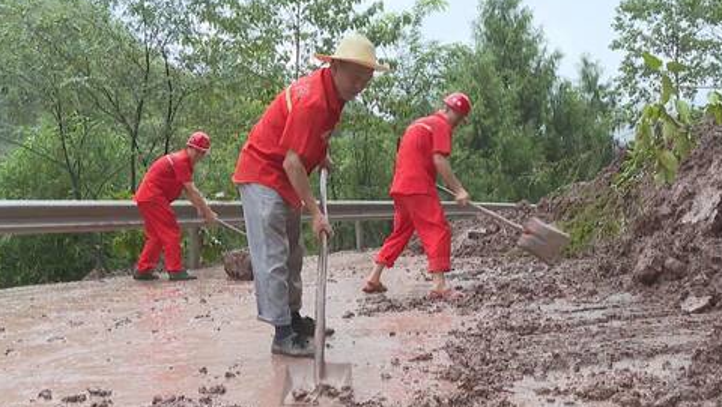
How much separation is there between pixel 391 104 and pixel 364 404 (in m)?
23.2

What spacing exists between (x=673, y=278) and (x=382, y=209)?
31.4 feet

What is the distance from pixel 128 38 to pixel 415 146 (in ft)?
35.1

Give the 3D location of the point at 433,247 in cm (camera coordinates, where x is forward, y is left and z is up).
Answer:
(732, -67, -40)

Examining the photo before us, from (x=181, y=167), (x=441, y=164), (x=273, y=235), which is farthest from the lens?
(x=181, y=167)

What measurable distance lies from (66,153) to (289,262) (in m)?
13.2

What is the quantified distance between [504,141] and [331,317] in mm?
25679

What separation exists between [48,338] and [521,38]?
3085 cm

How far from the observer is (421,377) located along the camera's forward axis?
4218 millimetres

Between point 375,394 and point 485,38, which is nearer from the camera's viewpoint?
point 375,394

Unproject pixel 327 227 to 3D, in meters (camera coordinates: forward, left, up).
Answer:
(4.75, 0.20, -0.14)

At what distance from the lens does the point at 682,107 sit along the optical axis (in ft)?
10.7

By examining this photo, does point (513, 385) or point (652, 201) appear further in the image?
point (652, 201)

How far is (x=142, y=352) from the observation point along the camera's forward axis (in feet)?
16.5

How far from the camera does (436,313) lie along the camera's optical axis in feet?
21.1

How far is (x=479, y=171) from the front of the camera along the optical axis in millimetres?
31462

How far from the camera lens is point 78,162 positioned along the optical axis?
17.4 meters

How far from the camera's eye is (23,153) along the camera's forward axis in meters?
17.6

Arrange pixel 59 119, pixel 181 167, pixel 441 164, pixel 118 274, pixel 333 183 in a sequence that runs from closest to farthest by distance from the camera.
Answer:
pixel 441 164 → pixel 181 167 → pixel 118 274 → pixel 59 119 → pixel 333 183

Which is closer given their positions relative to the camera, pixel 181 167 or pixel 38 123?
pixel 181 167

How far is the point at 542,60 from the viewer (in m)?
33.8

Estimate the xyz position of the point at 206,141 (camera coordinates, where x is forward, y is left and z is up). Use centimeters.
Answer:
(958, 182, 73)

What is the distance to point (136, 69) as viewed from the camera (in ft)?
55.1
